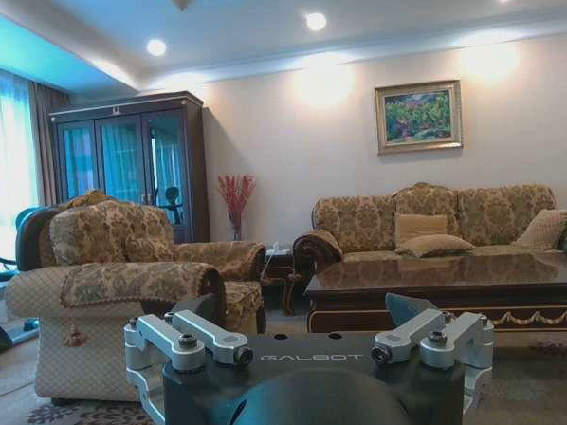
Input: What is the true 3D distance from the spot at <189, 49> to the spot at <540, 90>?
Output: approx. 341 cm
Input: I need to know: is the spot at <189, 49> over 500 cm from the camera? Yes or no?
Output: no
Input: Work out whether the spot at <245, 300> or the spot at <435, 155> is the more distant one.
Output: the spot at <435, 155>
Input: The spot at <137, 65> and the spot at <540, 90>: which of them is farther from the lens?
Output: the spot at <137, 65>
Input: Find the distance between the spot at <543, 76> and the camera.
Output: approx. 351 cm
